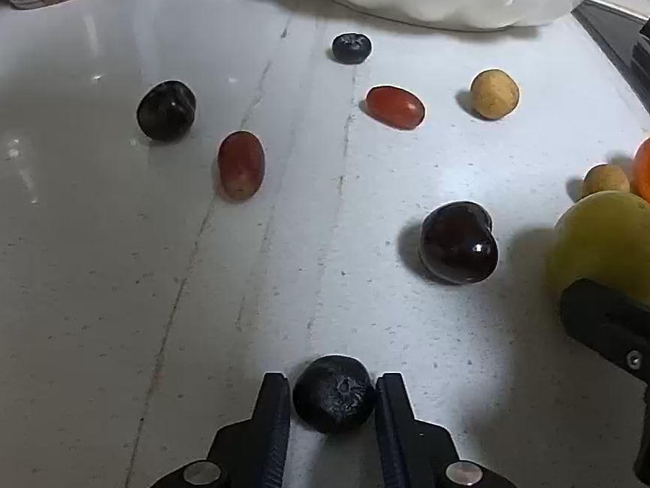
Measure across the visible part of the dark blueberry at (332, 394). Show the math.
Physical size ~ 2.0 cm
Edges: (320, 358), (345, 430)
Size in the image = sqrt((345 - 320)**2 + (430 - 358)**2) = 76 px
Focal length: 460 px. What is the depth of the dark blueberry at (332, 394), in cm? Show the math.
Depth = focal length * physical size / size in the image = 460 * 2.0 / 76 = 12.1 cm
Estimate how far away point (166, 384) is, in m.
0.129
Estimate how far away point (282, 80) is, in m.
0.231
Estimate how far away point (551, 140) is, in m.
0.215
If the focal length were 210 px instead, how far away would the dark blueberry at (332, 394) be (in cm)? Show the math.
Depth = focal length * physical size / size in the image = 210 * 2.0 / 76 = 5.5 cm
